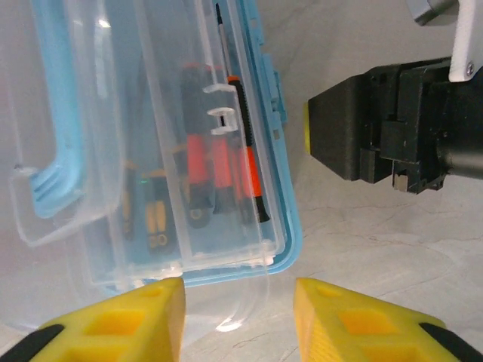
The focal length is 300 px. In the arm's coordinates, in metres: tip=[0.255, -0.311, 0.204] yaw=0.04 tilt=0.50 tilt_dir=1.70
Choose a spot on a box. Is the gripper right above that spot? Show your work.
Box: at (291, 226)
Where the gripper would land: (248, 229)
Error right in the picture ~ 0.030 m
Error up in the picture ~ 0.010 m
Picture right, in the arm's axes = (cos(yaw), sin(yaw)) = (cos(0.04), sin(0.04)) = (0.999, 0.040)
Picture up, in the arm's axes = (-sin(yaw), cos(yaw)) = (-0.040, 0.999)
Move = error right * picture right + error up * picture up = 0.030 * (0.999, 0.040) + 0.010 * (-0.040, 0.999) = (0.030, 0.011) m
Goal = tip + move = (0.255, -0.311) + (0.030, 0.011) = (0.285, -0.300) m
Length of the move = sqrt(0.030**2 + 0.011**2) = 0.032 m
Lined up (within 0.02 m)? 0.032 >= 0.02, so no
